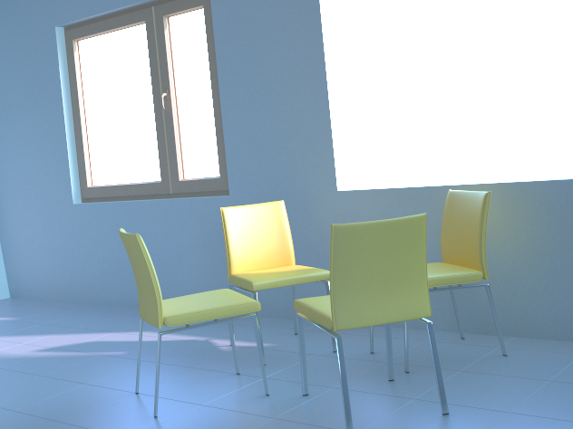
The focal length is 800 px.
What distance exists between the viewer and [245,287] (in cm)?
373

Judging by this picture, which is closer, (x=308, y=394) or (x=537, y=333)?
(x=308, y=394)

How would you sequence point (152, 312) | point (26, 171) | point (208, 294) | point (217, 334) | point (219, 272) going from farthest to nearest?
1. point (26, 171)
2. point (219, 272)
3. point (217, 334)
4. point (208, 294)
5. point (152, 312)

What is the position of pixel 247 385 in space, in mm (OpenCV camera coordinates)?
(-166, 708, 3378)

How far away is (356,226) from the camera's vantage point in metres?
2.69

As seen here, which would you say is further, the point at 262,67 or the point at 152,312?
the point at 262,67

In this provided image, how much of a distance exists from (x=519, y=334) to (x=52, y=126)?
353cm

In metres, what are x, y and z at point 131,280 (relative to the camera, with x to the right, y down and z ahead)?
(-1.03, 0.44, 5.34)

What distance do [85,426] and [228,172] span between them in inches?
80.5

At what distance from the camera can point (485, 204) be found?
11.3ft

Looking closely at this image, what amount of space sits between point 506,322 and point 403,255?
1.25 metres

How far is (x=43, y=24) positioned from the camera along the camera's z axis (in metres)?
5.59

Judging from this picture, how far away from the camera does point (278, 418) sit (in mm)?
2935

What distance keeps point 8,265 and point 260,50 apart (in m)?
2.98

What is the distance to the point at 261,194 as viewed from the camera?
4.59 metres

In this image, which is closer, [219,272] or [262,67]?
[262,67]

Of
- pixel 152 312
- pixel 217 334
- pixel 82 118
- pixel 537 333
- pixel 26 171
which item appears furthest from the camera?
pixel 26 171

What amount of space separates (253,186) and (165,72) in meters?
1.01

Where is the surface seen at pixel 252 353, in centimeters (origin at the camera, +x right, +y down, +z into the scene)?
(-17, 67, 389)

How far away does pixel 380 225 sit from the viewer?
2.71 metres

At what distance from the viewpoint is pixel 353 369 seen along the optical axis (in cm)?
348

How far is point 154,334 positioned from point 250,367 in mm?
1012

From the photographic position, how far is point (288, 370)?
3545 mm
